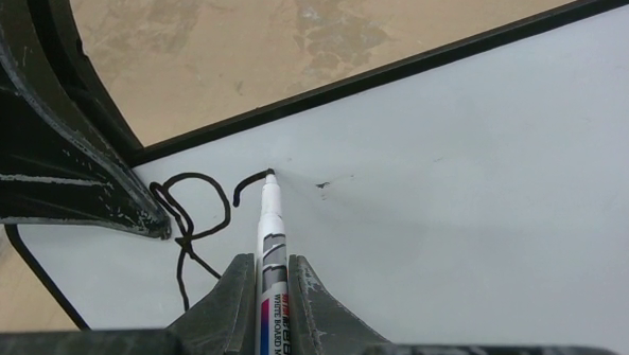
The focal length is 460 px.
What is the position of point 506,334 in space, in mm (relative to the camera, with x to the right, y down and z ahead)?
(96, 79, 236)

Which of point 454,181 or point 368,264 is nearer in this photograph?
point 454,181

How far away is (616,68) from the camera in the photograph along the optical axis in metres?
0.17

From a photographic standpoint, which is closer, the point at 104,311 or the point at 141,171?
the point at 141,171

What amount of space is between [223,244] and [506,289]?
135 millimetres

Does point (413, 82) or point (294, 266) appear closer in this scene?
point (294, 266)

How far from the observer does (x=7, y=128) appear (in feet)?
0.52

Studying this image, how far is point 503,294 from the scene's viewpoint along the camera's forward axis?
0.22 meters

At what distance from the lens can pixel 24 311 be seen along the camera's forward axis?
0.46 meters

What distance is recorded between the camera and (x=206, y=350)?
0.07 metres

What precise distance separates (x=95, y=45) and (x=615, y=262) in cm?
57.5

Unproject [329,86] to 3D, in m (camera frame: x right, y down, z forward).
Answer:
(0.005, -0.034, 0.176)

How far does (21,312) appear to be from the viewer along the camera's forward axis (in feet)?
1.52

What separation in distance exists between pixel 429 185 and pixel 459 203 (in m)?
0.02

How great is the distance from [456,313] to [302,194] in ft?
0.34

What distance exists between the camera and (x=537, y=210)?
20.2 cm

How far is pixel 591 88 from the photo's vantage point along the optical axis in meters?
0.17

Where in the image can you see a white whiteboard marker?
(269, 230)
